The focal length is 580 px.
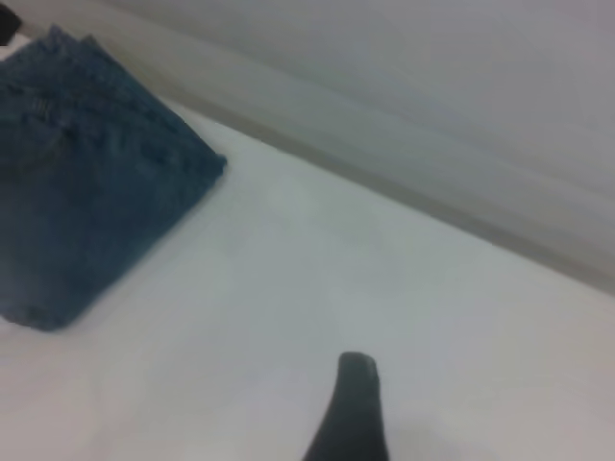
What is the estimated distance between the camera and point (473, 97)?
0.543 m

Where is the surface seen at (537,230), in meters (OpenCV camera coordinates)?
(0.270, -0.006, 0.678)

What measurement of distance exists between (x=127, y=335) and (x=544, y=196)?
44.9 centimetres

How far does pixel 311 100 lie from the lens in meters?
0.648

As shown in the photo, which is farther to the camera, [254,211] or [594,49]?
[254,211]

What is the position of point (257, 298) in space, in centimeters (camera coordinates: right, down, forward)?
(-4.5, 6.1, 57.5)

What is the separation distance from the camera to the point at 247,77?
0.662 metres

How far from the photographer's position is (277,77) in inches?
25.20

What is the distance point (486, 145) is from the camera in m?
0.595

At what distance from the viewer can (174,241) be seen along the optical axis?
589 mm

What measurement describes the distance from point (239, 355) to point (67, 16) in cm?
45.8

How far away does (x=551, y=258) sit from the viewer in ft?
2.211

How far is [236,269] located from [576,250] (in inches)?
15.25

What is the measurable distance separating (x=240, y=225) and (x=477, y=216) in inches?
11.01

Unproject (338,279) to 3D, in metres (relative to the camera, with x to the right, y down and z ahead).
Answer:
(0.037, 0.044, 0.594)

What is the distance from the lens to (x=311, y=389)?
21.68 inches

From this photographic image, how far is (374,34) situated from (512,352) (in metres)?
0.333

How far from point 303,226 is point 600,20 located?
32.0 centimetres

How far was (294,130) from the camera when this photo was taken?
703 mm

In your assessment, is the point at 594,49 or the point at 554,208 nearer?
the point at 594,49
